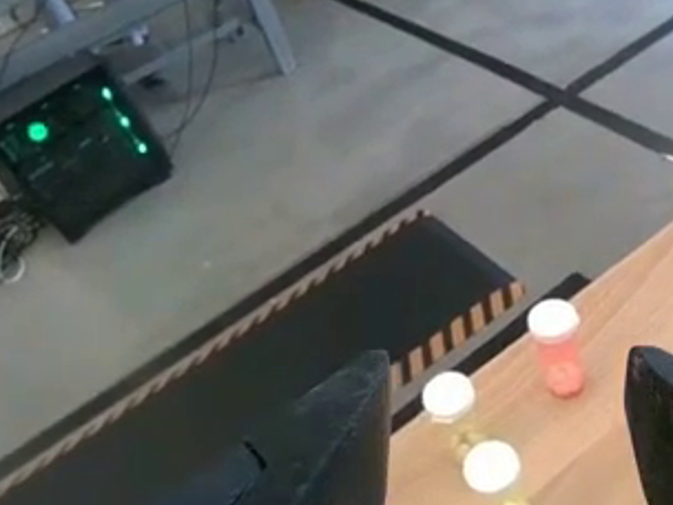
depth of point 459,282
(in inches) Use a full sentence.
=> The depth of point 459,282 is 72.3 in.
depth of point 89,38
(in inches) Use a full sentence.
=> The depth of point 89,38 is 105.5 in.
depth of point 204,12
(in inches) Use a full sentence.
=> The depth of point 204,12 is 123.1 in.
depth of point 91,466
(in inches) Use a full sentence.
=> The depth of point 91,466 is 72.3 in.
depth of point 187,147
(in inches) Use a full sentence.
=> The depth of point 187,147 is 112.7 in.
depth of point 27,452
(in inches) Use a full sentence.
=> The depth of point 27,452 is 77.4 in.
